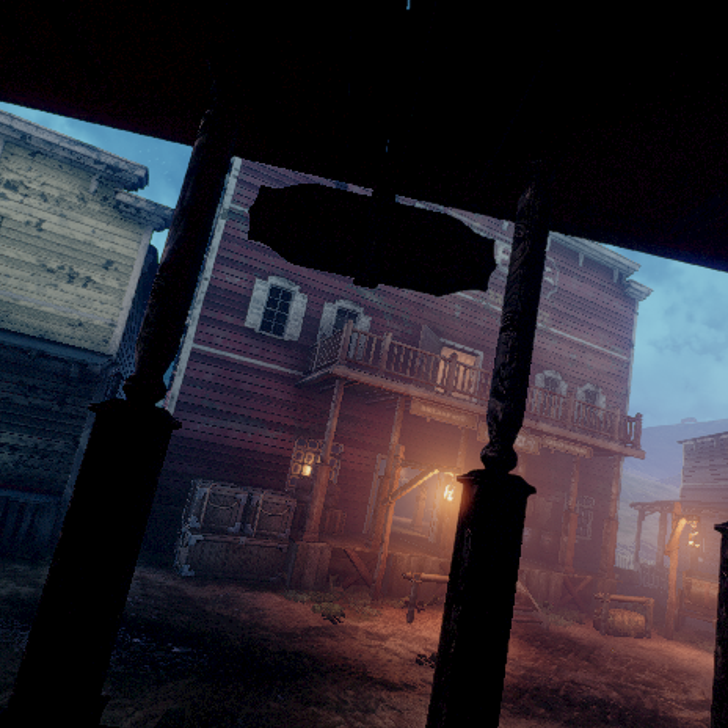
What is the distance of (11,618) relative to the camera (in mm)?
6561

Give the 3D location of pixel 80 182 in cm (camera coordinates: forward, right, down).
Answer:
(1270, -670, -429)

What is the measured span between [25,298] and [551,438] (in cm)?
1321

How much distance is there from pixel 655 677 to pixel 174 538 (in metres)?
10.8

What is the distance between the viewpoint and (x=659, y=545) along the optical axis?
20.9m

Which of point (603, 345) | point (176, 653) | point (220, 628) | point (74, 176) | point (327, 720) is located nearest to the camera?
point (327, 720)

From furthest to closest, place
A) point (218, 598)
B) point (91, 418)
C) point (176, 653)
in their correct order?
point (91, 418), point (218, 598), point (176, 653)

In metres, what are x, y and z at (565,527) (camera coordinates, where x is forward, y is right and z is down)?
(13.81, 5.79, 4.70)

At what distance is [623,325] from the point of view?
64.1 feet

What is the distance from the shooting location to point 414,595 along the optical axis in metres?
9.46

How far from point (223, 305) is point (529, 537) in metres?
11.7

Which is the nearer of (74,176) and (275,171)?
(74,176)

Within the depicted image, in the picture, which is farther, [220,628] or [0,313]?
[0,313]

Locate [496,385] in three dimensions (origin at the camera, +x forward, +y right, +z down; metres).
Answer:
(2.85, 0.77, 0.13)

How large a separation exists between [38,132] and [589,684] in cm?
1577

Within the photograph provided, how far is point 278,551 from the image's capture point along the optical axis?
35.4 feet

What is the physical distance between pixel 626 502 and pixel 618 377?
41452 mm

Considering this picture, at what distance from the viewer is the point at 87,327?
484 inches

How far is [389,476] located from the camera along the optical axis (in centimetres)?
1192

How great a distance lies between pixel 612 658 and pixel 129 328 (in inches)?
554

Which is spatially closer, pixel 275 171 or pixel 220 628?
pixel 220 628

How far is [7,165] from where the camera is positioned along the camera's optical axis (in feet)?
39.9

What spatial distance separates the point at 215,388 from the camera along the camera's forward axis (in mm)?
13312
